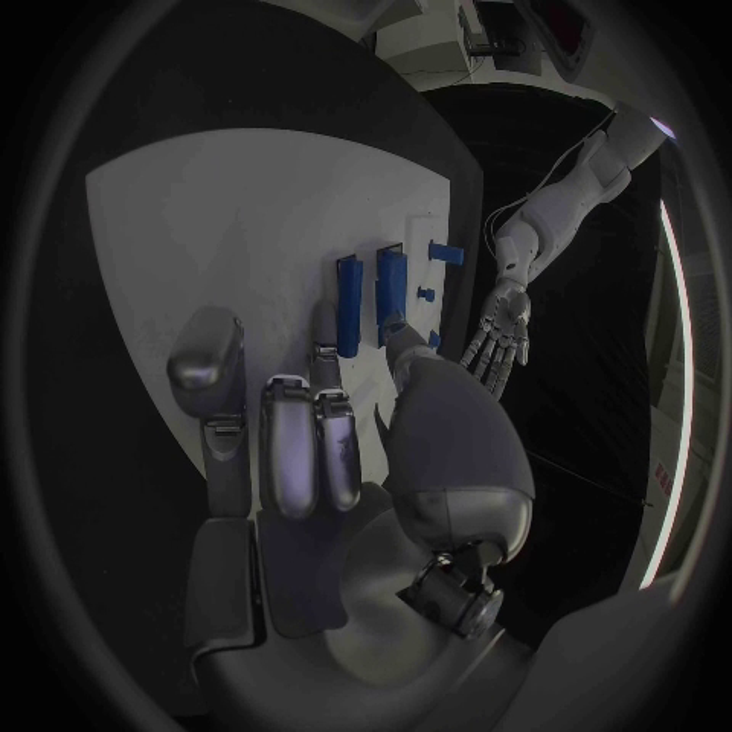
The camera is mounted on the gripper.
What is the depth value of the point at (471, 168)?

36 cm

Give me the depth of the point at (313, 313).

13 cm

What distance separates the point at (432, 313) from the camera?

31 cm

